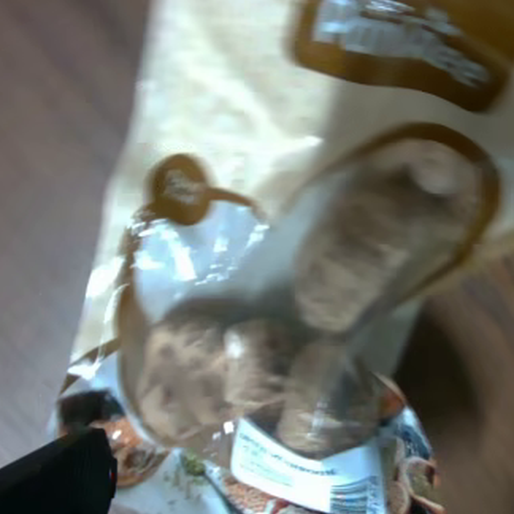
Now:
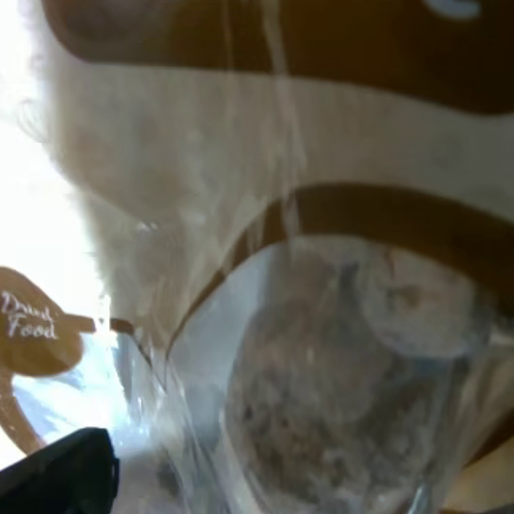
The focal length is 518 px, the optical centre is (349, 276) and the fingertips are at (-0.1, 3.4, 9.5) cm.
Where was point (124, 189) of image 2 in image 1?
[287, 124]
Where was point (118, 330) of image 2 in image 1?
[240, 203]
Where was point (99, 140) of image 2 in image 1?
[286, 100]
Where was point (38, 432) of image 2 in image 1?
[139, 267]
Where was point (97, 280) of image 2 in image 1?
[242, 171]
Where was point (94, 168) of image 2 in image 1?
[276, 112]
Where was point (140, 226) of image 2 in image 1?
[287, 143]
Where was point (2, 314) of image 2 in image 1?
[163, 183]
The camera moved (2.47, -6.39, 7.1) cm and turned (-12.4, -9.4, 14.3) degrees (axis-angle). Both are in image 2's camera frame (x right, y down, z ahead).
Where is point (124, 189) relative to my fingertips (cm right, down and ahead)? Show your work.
In image 1: (287, 124)
Lens distortion: small
Without the rotation = (287, 124) rotated by (12.4, 9.4, -14.3) degrees = (317, 7)
Parallax in x = 317 - 124 = 193 px
Pixels from centre = 317 - 349 = -32 px
Depth = (focal length * move right - pixels from centre * move ahead) / parallax = (518 * 2.47 - (-32) * 7.1) / 193 = (1279.46 - (-227.2)) / 193 = 1506.66 / 193 = 7.8 cm
Right of the camera = (x - centre x) * depth / focal length = (124 - 349) * 7.8 / 518 = -3.4 cm
Down from the camera = (y - centre y) * depth / focal length = (189 - 276) * 7.8 / 518 = -1.3 cm
Offset = (right, down, depth) - fingertips = (-3.4, -1.3, 7.8) - (-0.1, 3.4, 9.5) = (-3.3, -4.7, -1.7) cm
If I closed now, would that point be between the fingertips? no
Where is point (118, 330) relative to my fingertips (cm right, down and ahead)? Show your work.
In image 1: (240, 203)
Lens distortion: small
Without the rotation = (240, 203) rotated by (12.4, 9.4, -14.3) degrees = (294, 107)
Parallax in y = 107 - 330 = -223 px
Pixels from centre = 107 - 276 = -169 px
Depth = (focal length * move down - pixels from centre * move ahead) / parallax = (518 * (-6.39) - (-169) * 7.1) / (-223) = (-3310.02 - (-1199.9)) / (-223) = -2110.12 / (-223) = 9.5 cm
Right of the camera = (x - centre x) * depth / focal length = (118 - 349) * 9.5 / 518 = -4.2 cm
Down from the camera = (y - centre y) * depth / focal length = (330 - 276) * 9.5 / 518 = 1.0 cm
Offset = (right, down, depth) - fingertips = (-4.2, 1.0, 9.5) - (-0.1, 3.4, 9.5) = (-4.1, -2.4, 0.0) cm
If I closed now, would that point be between the fingertips? no
